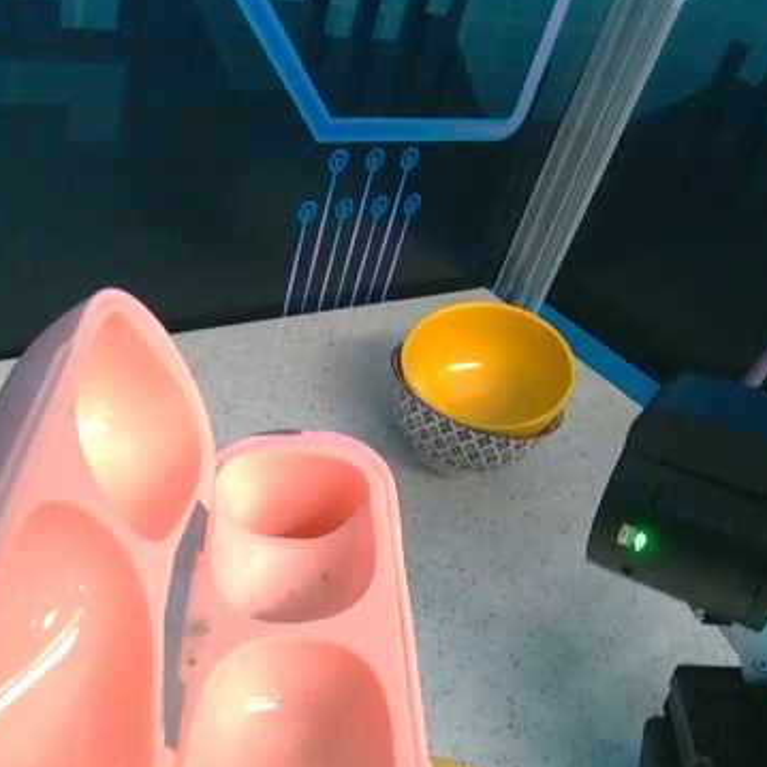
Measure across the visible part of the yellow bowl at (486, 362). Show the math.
Real span ≈ 11.2 cm
Edges: (407, 338), (572, 393)
Span in pixels = √((572 - 407)² + (393 - 338)²) = 174 px
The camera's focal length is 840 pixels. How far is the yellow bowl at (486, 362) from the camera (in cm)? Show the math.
Distance from the camera = focal length × real span / span in pixels = 840 × 11.2 / 174 = 54.1 cm
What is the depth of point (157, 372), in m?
0.08
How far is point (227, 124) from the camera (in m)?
0.55
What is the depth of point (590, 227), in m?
0.78
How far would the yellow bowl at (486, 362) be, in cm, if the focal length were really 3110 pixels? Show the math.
Distance from the camera = focal length × real span / span in pixels = 3110 × 11.2 / 174 = 200.2 cm
